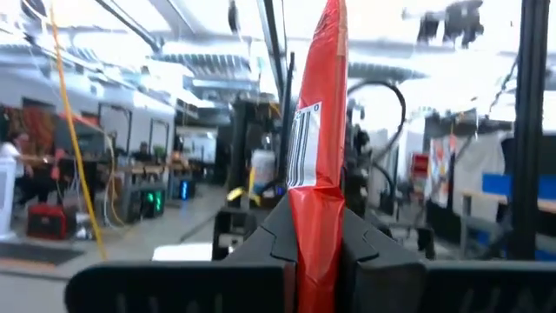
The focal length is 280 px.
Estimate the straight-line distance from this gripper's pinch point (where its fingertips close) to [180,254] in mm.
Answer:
1546

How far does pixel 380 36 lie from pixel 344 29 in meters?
4.224

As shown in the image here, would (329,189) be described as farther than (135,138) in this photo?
No

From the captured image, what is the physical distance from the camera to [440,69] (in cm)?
396.6

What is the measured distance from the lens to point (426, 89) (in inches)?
171.27

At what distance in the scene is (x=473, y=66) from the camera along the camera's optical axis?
385.7 cm

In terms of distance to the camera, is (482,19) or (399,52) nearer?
(482,19)

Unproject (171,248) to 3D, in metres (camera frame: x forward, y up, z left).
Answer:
(1.569, -0.497, 0.609)

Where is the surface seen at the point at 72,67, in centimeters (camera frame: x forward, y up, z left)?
(450.5, 148.8, 336.5)

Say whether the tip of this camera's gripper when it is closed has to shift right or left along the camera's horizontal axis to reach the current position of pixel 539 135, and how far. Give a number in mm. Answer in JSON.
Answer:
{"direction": "right", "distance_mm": 487}

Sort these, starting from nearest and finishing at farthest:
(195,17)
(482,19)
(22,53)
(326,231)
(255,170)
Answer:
(326,231) → (255,170) → (482,19) → (195,17) → (22,53)

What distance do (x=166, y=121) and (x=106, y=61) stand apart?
133.6 centimetres

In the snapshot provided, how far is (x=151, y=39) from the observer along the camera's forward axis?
410.7 centimetres

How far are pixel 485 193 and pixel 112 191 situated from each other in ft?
15.612

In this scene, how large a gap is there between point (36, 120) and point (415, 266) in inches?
205.90

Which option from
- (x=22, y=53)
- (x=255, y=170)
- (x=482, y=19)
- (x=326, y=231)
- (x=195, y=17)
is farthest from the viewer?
(x=22, y=53)

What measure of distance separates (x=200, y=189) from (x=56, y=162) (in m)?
2.328

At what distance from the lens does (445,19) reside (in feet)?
10.474

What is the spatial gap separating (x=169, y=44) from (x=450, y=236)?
15.787 feet

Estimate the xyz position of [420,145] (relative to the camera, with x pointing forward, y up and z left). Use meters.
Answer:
(5.022, 0.246, -2.505)

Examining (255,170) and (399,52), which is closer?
(255,170)

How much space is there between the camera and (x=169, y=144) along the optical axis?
522.1 cm

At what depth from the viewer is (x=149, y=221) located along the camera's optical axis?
14.431 ft

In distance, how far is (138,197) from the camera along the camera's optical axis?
4483 millimetres

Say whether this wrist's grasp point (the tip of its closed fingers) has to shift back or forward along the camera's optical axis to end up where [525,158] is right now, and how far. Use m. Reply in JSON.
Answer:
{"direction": "forward", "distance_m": 0.429}

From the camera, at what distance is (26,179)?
363.7 centimetres

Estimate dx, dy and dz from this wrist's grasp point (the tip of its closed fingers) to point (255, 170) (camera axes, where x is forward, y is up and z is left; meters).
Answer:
(1.129, -0.031, 0.117)
